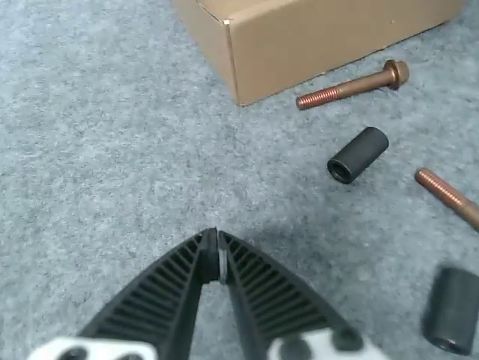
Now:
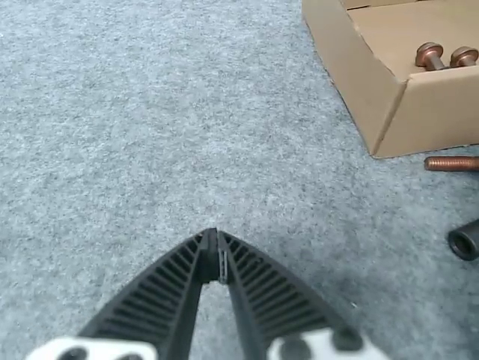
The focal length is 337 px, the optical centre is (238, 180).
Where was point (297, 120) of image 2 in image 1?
[170, 98]
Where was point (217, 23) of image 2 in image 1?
[69, 21]
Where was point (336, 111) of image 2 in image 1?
[206, 78]
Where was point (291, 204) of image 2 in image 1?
[178, 184]
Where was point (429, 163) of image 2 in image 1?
[299, 103]
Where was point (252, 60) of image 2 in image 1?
[113, 50]
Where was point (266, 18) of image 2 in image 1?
[119, 2]
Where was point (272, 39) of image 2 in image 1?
[130, 22]
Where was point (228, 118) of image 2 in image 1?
[100, 117]
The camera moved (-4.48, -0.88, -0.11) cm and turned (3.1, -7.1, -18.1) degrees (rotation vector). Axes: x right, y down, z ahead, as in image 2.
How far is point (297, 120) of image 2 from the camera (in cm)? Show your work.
Match in image 1: (170, 98)
Lens distortion: small
With the camera's turn undone = (170, 98) rotated by (-3.1, 7.1, 18.1) degrees = (238, 108)
Shift in x = 238 - 297 = -59 px
Pixels from centre = 238 - 238 = 0 px
Depth = (focal length * move right - pixels from centre * move ahead) / shift = (337 * (-4.48) - 0 * (-0.11)) / (-59) = (-1509.76 - 0) / (-59) = -1509.76 / (-59) = 25.6 cm
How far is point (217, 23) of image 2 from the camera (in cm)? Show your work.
Match in image 1: (69, 21)
Lens distortion: small
With the camera's turn undone = (69, 21) rotated by (-3.1, 7.1, 18.1) degrees = (171, 14)
Shift in x = 171 - 217 = -46 px
Pixels from centre = 171 - 238 = -67 px
Depth = (focal length * move right - pixels from centre * move ahead) / shift = (337 * (-4.48) - (-67) * (-0.11)) / (-46) = (-1509.76 - 7.37) / (-46) = -1517.13 / (-46) = 33.0 cm
